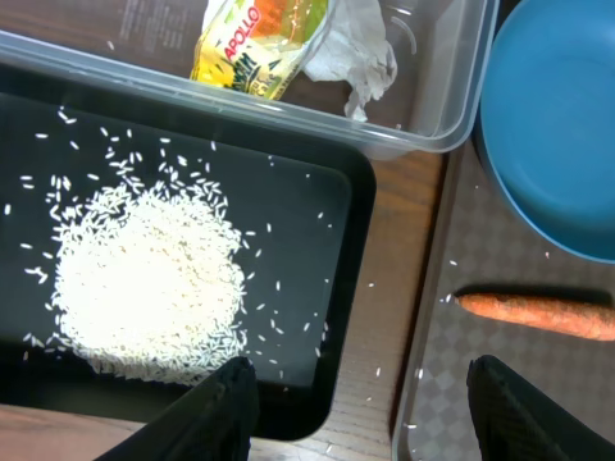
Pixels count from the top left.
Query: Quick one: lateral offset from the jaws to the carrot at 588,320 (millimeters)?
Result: 165 right
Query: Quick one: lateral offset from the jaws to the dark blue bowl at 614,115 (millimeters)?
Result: 202 right
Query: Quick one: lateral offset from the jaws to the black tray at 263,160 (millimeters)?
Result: 66 left
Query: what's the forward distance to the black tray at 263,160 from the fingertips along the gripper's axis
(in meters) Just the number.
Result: 0.210
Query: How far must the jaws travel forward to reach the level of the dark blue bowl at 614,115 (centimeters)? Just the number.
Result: 26.4
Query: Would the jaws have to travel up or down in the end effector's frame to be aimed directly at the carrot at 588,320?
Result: down
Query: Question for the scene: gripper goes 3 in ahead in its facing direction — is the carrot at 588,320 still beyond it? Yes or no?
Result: yes
